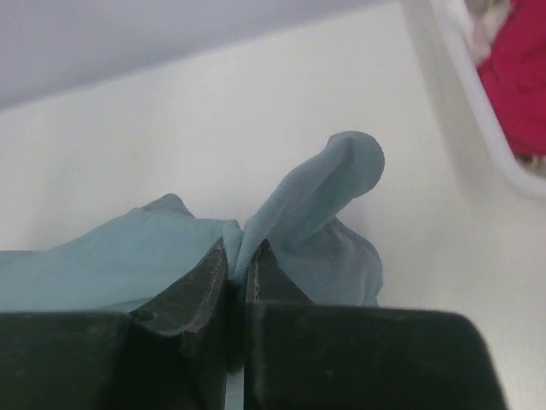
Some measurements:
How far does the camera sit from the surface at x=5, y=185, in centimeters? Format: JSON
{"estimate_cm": 63.1}
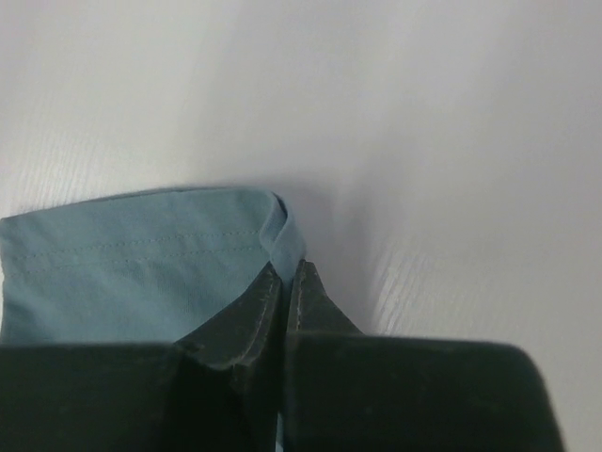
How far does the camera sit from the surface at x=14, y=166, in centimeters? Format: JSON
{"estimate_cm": 15.9}
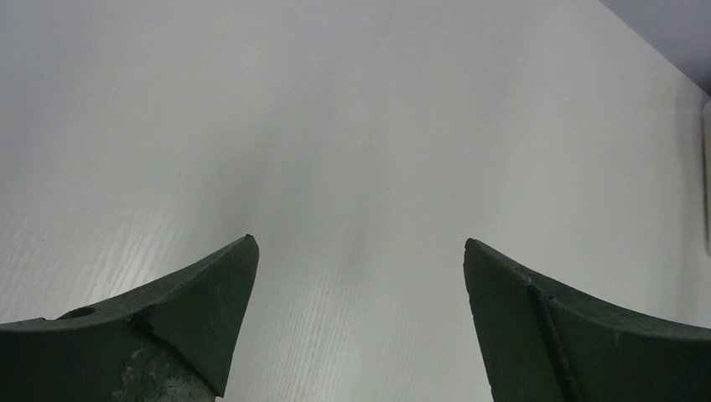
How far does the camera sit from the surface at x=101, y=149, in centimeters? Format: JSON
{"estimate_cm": 24.8}
